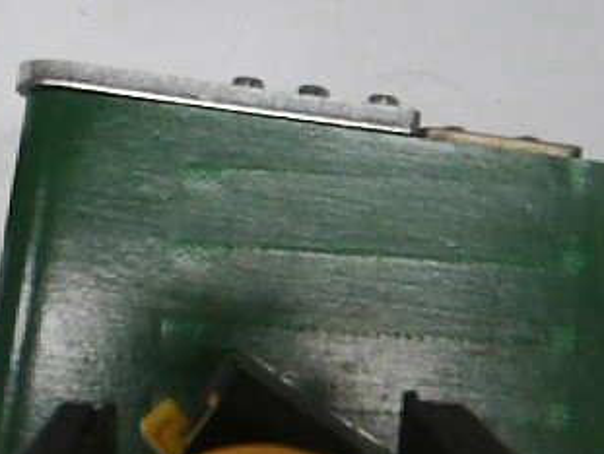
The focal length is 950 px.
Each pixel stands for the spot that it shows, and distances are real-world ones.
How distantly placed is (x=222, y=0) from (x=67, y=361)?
4.90 inches

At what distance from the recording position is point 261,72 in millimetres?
263

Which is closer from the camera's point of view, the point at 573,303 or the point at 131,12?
the point at 573,303

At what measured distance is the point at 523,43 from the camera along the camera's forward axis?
269 millimetres

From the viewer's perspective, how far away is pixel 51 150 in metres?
0.185

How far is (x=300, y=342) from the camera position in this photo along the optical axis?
0.184 metres

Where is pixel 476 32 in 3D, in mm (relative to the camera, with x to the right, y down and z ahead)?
(48, -54, 269)

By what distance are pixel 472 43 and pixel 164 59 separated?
3.37 inches

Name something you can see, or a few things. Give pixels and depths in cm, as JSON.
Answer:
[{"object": "green belt", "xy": [410, 311], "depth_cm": 18.7}, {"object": "bright metal strip", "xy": [214, 96], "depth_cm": 18.8}]

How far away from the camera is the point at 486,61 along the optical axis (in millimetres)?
268

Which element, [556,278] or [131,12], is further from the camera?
[131,12]

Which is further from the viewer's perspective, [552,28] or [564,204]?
[552,28]

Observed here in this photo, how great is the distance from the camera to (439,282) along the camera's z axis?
0.188 meters

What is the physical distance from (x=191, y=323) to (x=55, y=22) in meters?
0.117

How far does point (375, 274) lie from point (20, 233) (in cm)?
7.0

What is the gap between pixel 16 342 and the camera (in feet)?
0.594

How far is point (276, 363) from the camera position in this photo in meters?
0.183

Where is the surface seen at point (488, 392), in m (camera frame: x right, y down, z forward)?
(0.036, 0.032, 0.186)
